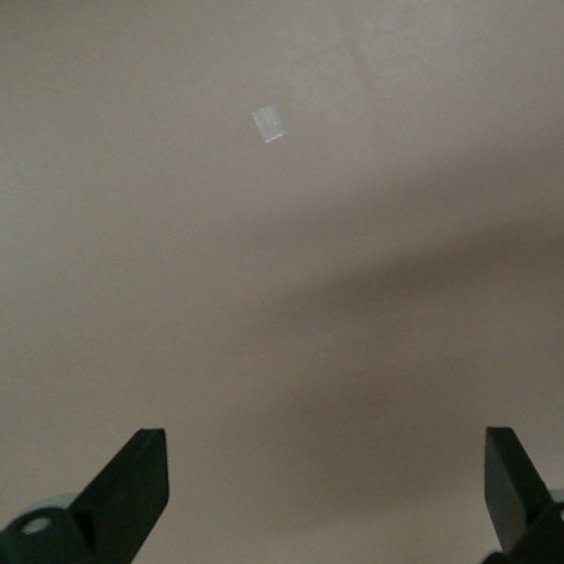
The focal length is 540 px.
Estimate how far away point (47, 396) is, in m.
0.578
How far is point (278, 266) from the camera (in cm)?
52.3
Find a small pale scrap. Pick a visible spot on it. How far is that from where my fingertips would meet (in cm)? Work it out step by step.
Where the fingertips would meet: pixel (327, 440), depth ≈ 16.4 cm
Small pale scrap: pixel (270, 124), depth ≈ 48.7 cm
Ahead = object depth - fingertip depth = 48.7 - 16.4 = 32.3 cm
Right of the fingertips ≈ -7.2 cm
Down from the fingertips ≈ -16.4 cm
Straight-line distance = sqrt(ahead^2 + right^2 + down^2) = sqrt(32.3^2 + (-7.2)^2 + (-16.4)^2) = 36.9 cm
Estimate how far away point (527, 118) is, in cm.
47.4
